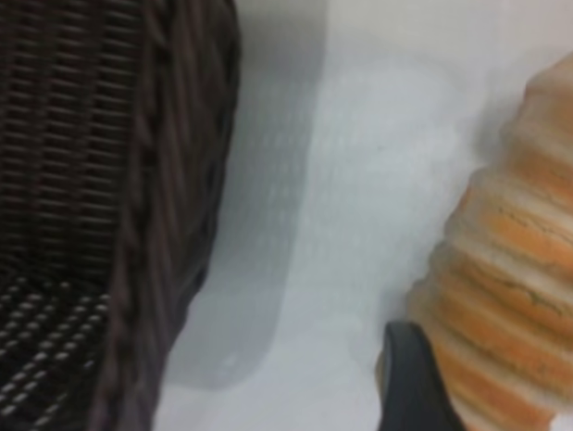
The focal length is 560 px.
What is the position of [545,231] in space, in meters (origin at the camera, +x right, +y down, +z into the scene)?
(0.076, 0.005, 0.168)

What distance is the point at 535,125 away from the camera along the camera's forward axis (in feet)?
0.57

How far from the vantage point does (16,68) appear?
0.863 ft

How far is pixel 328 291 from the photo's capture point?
0.23 metres

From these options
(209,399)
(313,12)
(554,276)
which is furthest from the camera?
(209,399)

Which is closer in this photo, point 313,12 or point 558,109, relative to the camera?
point 558,109

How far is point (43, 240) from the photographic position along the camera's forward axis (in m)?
0.26

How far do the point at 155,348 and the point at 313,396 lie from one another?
10.0cm

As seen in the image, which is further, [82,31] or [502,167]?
[82,31]

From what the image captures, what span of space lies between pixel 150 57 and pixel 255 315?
0.13 meters

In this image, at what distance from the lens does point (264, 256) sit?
241mm

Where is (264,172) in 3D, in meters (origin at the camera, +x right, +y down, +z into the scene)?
(-0.009, -0.018, 0.240)

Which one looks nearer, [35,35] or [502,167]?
[502,167]

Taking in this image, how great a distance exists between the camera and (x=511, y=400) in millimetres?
173

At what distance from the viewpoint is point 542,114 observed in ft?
0.57

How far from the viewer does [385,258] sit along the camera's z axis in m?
0.23

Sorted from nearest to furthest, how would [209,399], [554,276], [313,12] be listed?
[554,276] < [313,12] < [209,399]

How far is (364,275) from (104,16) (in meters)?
0.16

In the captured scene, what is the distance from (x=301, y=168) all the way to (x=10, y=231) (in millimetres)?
143

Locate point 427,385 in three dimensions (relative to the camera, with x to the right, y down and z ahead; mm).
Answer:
(24, 29, 96)

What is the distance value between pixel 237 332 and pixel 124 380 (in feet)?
0.31

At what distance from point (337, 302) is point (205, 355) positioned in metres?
0.07

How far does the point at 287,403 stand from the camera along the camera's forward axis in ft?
0.79
